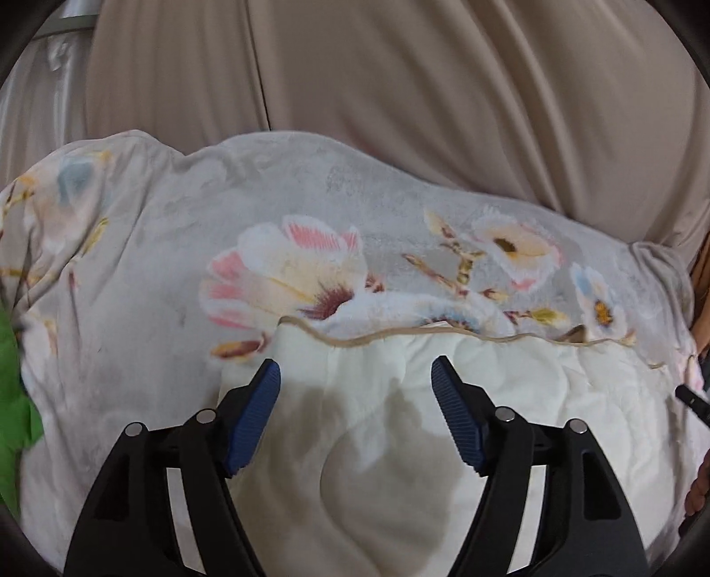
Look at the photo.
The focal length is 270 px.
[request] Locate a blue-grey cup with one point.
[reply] I can't see the blue-grey cup here.
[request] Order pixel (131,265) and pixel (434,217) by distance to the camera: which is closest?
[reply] pixel (131,265)
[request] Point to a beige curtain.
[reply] (400,89)
